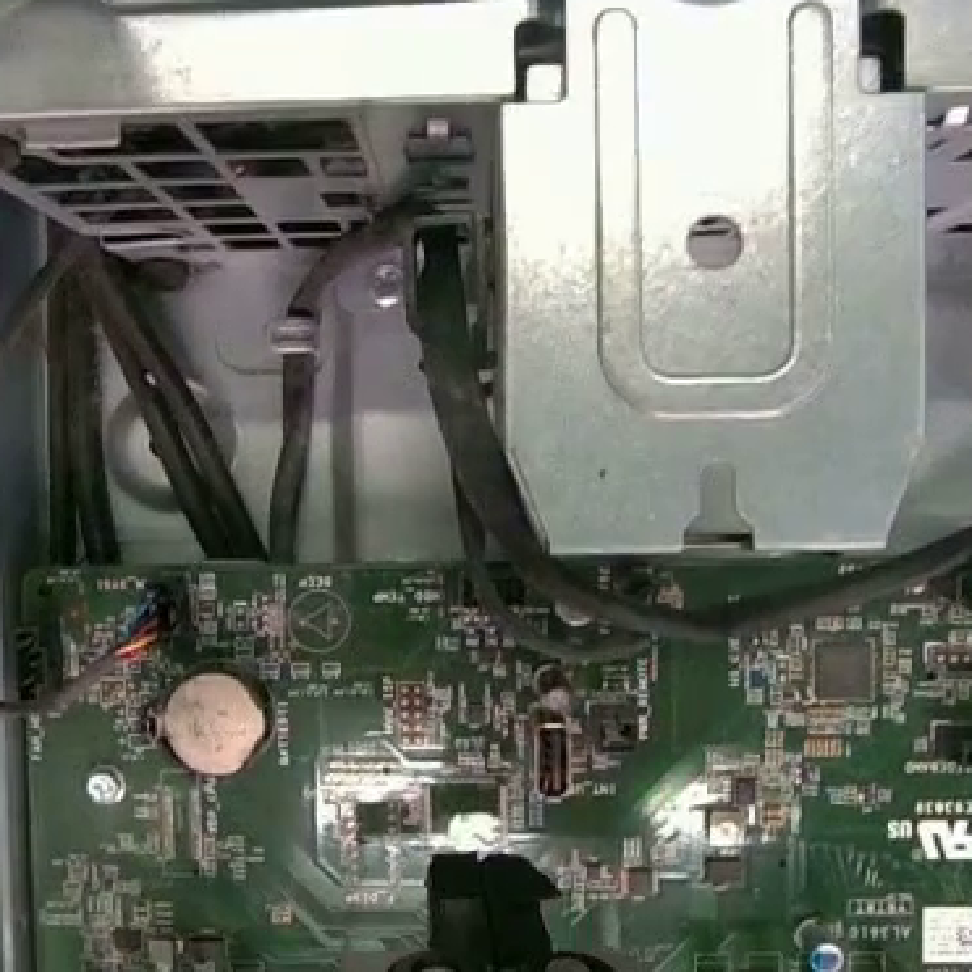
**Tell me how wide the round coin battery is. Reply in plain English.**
The physical width of the round coin battery comes out to 2.0cm.

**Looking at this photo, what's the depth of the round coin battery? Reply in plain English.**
The camera sees the round coin battery at a depth of 20.0cm.

